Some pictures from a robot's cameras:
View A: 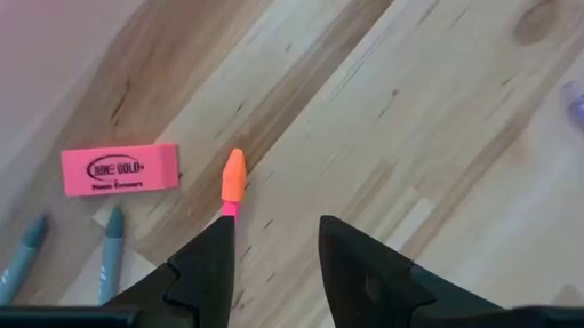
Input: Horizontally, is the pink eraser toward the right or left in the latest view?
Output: left
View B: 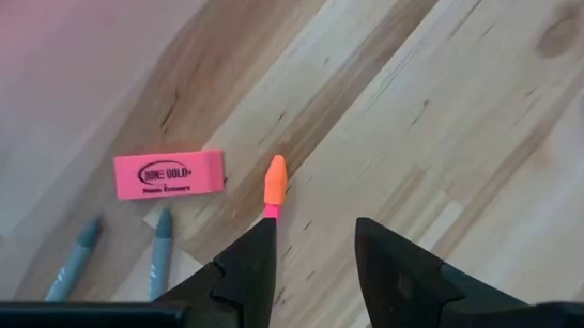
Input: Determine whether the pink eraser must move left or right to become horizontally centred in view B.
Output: right
